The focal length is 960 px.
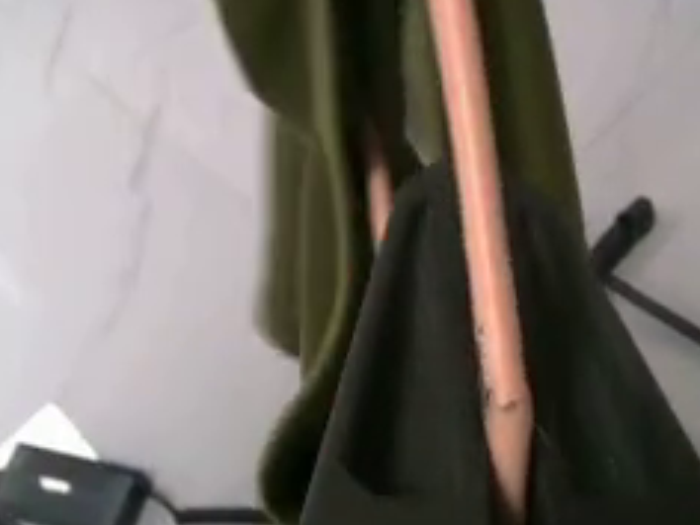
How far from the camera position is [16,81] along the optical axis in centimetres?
180.3

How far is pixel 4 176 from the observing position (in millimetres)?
1680

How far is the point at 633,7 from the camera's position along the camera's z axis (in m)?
1.538

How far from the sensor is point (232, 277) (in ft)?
4.762

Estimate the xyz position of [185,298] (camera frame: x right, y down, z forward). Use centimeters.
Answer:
(-24.4, 5.0, 145.2)

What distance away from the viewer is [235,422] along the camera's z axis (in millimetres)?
1328

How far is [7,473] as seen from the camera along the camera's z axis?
1.340 meters

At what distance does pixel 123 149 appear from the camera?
1.642 meters

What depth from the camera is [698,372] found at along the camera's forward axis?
3.973 ft

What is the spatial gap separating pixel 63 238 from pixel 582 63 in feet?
2.894

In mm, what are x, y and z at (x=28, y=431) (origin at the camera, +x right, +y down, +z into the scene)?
(-458, 239, 1397)

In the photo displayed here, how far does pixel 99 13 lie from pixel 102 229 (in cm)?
52.9

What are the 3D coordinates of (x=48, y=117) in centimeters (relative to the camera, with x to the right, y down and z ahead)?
(-53.8, -26.4, 173.2)

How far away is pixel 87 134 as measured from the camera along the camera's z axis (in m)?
1.684

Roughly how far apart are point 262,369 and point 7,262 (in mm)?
500
